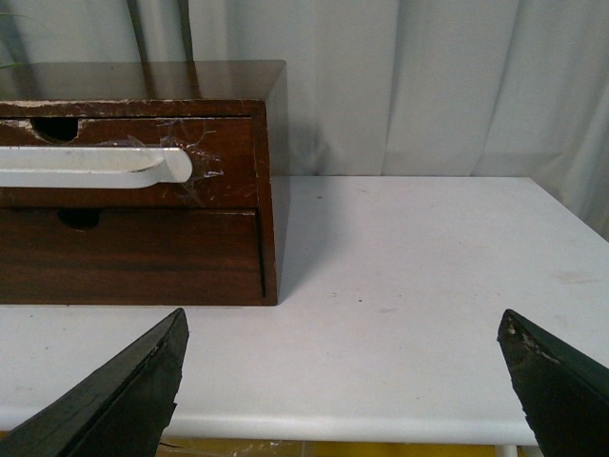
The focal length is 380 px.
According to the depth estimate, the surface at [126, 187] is 28.9 centimeters from the camera.
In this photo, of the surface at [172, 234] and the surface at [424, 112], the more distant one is the surface at [424, 112].
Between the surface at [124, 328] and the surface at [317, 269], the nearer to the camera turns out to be the surface at [124, 328].
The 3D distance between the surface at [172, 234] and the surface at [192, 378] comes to 12.8 centimeters.
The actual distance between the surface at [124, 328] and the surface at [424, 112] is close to 52.5 centimeters.
